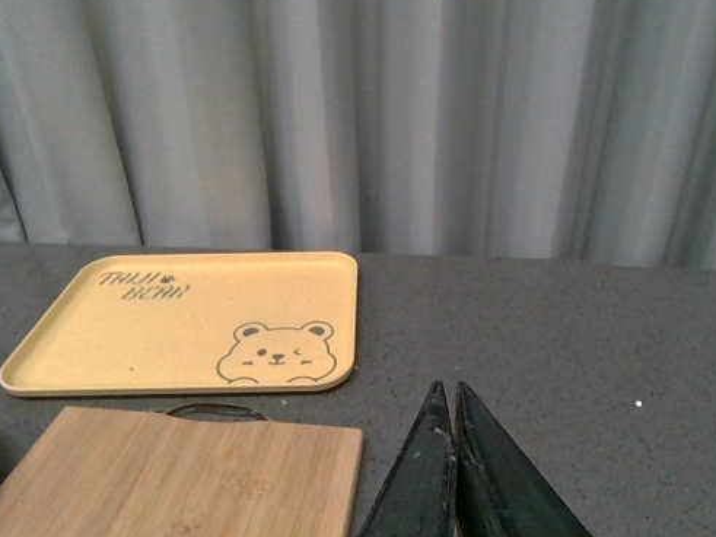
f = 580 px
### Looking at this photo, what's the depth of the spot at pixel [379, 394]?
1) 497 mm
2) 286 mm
1)

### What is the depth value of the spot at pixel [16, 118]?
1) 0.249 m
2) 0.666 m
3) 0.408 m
2)

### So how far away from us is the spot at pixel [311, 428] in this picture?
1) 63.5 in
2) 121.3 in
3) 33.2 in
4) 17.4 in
4)

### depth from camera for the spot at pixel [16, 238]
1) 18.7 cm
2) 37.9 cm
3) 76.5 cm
3)

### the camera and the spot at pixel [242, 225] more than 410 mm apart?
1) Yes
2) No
1)

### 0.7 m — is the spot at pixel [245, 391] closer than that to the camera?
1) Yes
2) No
1)

